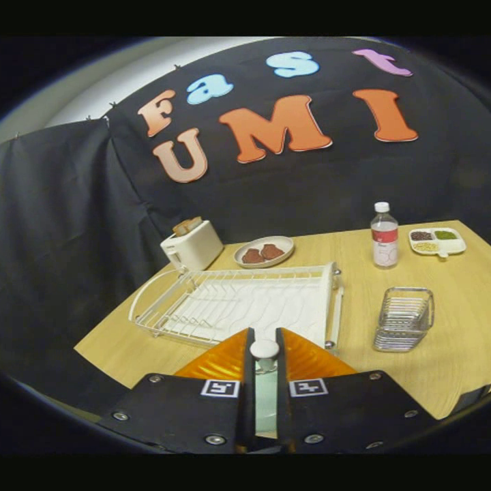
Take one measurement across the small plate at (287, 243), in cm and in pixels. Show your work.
True span ~ 20.0 cm
Edges: (234, 259), (294, 246)
Span in the image = sqrt((294 - 234)**2 + (259 - 246)**2) = 61 px
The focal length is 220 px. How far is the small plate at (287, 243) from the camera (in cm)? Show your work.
Depth = focal length * true span / span in the image = 220 * 20.0 / 61 = 72.1 cm
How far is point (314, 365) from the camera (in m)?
0.09
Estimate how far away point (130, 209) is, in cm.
98.7
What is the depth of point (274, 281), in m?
0.53
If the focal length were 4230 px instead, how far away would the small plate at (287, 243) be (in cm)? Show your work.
Depth = focal length * true span / span in the image = 4230 * 20.0 / 61 = 1386.9 cm
